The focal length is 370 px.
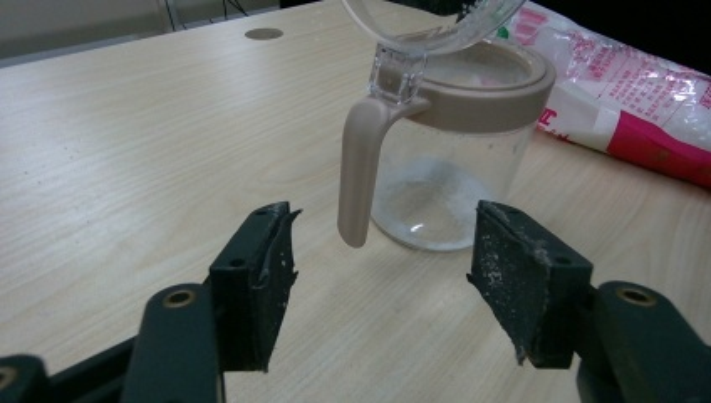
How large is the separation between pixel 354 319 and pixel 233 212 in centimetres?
9.9

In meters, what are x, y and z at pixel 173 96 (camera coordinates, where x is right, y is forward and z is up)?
(-0.162, 0.322, 0.094)

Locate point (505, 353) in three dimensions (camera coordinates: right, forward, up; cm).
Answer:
(6.4, 15.6, -6.5)

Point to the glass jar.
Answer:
(453, 180)

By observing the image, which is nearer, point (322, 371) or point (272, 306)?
point (272, 306)

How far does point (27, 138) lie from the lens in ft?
0.870

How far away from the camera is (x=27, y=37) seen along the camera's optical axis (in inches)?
46.19

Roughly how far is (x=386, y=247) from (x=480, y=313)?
57mm

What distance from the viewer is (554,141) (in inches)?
11.34

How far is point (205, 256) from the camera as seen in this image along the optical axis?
0.190m

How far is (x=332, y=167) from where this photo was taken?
0.829ft

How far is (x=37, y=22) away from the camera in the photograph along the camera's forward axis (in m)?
1.192

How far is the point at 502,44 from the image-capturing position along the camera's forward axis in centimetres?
17.9

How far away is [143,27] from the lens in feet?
4.635

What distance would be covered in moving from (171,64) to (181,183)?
0.693 feet

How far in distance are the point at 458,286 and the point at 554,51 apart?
0.219 meters

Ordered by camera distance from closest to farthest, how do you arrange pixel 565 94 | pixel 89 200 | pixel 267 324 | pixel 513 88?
pixel 267 324 → pixel 513 88 → pixel 89 200 → pixel 565 94

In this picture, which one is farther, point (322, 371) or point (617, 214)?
point (617, 214)
